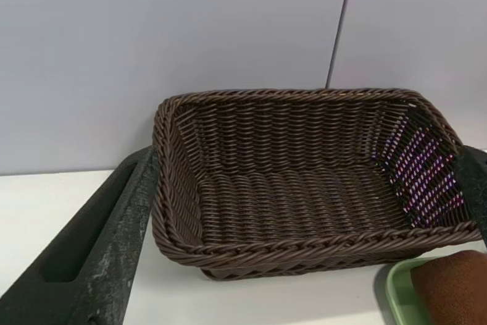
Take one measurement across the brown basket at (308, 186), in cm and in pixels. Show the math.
Physical span: about 18.8 cm
Opposite edges: (305, 90), (319, 270)
Apparent span = sqrt((319 - 305)^2 + (270 - 90)^2) = 181 px
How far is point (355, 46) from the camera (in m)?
0.410
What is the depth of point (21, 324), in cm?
6.4
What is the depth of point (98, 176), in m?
0.467
